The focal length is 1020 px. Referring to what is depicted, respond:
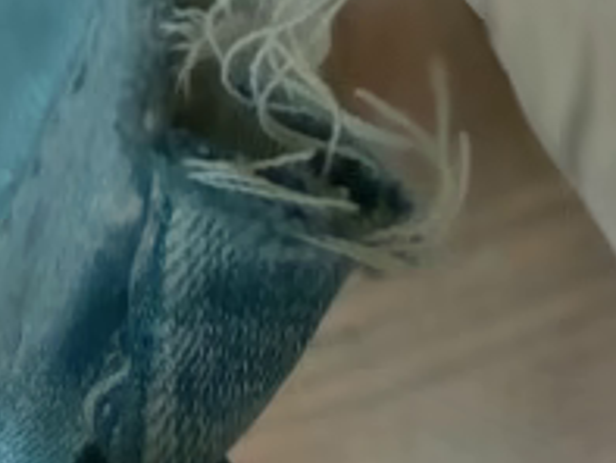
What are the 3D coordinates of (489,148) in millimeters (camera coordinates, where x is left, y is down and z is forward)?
(-41, -20, 243)

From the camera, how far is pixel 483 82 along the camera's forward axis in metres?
0.238

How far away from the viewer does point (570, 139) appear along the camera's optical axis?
237 millimetres

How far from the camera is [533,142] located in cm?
24.1

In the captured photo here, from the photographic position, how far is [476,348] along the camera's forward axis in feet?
0.848

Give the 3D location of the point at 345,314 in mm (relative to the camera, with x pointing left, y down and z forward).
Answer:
(-8, 20, 260)

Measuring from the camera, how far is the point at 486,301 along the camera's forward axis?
0.255 m

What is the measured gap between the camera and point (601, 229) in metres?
0.246

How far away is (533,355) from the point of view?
0.257 meters

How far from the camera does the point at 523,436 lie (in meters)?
0.264

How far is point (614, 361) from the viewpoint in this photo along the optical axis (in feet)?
0.837
